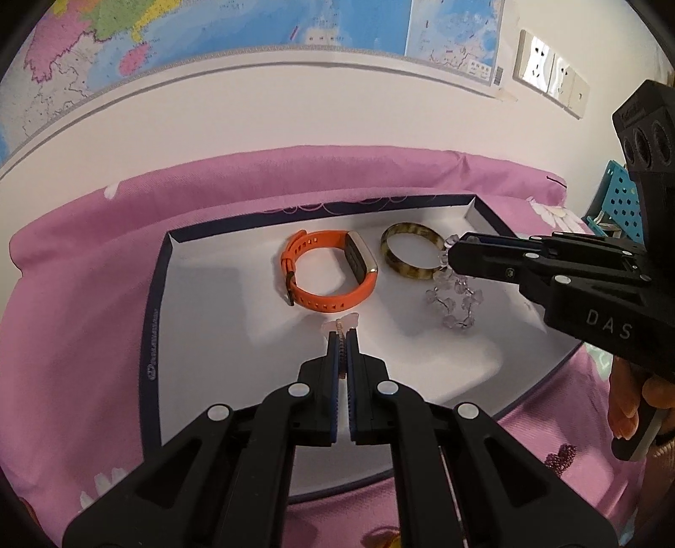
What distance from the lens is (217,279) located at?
0.174 meters

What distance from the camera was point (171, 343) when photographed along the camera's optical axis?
0.430ft

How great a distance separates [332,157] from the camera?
0.845 feet

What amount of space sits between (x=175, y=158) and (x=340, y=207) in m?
0.189

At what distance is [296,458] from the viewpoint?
0.107m

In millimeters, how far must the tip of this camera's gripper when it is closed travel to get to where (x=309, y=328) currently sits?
35

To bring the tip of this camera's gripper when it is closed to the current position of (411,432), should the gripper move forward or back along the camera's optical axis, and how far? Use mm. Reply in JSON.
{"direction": "back", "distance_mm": 71}

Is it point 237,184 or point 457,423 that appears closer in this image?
point 457,423

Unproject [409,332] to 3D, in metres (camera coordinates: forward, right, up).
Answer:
(0.165, 0.046, -0.040)

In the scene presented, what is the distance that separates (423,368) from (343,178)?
0.685 feet

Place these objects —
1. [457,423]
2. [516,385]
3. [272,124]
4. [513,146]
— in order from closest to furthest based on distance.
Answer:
1. [457,423]
2. [516,385]
3. [272,124]
4. [513,146]

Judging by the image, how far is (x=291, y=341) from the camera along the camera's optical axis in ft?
0.501

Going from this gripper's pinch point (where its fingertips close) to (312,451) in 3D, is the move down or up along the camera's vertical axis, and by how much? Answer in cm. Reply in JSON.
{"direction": "down", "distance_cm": 5.8}

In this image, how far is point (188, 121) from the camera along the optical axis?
19.6 cm

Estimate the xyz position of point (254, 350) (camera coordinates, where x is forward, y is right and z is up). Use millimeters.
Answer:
(145, -51, -47)

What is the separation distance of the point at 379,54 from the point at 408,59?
0.034m

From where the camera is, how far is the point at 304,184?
0.263 metres

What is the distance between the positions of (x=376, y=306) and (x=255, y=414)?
12.3 centimetres

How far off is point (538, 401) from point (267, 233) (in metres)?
0.247

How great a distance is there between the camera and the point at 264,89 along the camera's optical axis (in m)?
0.200

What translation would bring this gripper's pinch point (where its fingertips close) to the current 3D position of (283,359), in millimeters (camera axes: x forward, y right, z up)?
(14, -33, -17)

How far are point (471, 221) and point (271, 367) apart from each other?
0.796 feet

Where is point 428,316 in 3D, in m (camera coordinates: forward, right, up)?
(0.173, 0.062, -0.031)

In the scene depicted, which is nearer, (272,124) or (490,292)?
(490,292)

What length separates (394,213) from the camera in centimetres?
22.9

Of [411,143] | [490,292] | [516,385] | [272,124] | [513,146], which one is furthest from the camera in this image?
[513,146]

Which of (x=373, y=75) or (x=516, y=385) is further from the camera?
(x=373, y=75)
